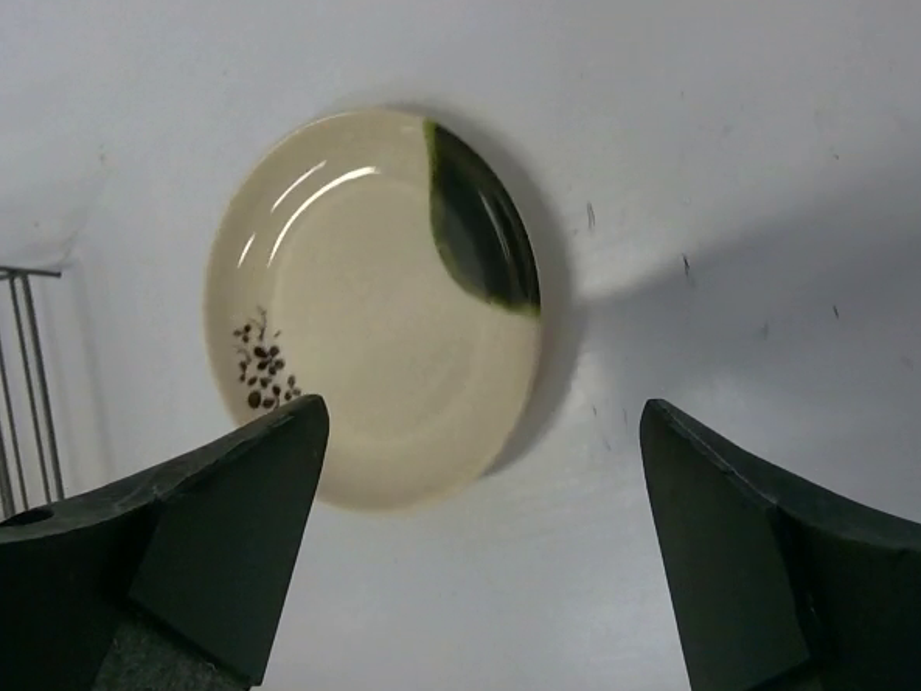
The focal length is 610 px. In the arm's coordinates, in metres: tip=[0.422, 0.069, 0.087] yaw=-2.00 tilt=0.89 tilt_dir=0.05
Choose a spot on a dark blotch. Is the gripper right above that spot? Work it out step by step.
Dark blotch: at (485, 227)
Spot straight below the gripper: (588, 373)
Gap right in the picture ≈ -0.035 m
Gap up in the picture ≈ 0.050 m
Picture right, in the arm's axes = (cos(yaw), sin(yaw)) = (cos(-2.00), sin(-2.00)) = (-0.416, -0.909)
Picture up, in the arm's axes = (-sin(yaw), cos(yaw)) = (0.909, -0.416)
Move = gap right · picture right + gap up · picture up = -0.035 · (-0.416, -0.909) + 0.050 · (0.909, -0.416) = (0.060, 0.011) m
New position = tip + move = (0.422, 0.069) + (0.060, 0.011) = (0.482, 0.080) m
Distance to move = √(0.060² + 0.011²) = 0.061 m
Lined up (within 0.02 m)? 0.061 ≥ 0.02, so no
